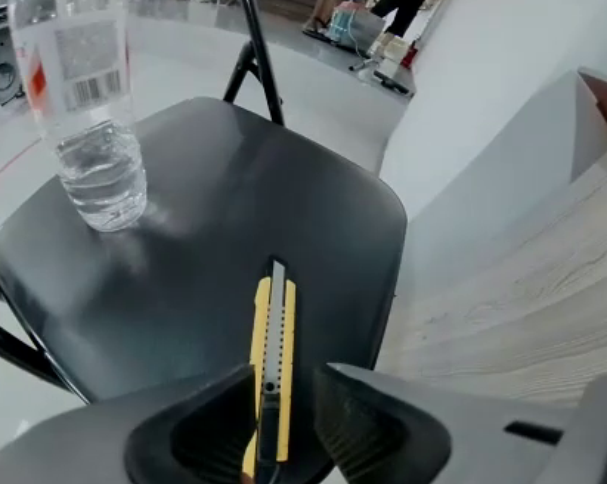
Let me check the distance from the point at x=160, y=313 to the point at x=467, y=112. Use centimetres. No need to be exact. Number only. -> 65
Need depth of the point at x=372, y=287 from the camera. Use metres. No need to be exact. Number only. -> 0.21
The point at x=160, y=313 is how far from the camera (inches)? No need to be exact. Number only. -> 5
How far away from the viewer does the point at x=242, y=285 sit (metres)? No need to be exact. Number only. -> 0.17
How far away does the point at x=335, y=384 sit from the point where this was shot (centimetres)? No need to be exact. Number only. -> 8
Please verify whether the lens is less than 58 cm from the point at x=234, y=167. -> yes
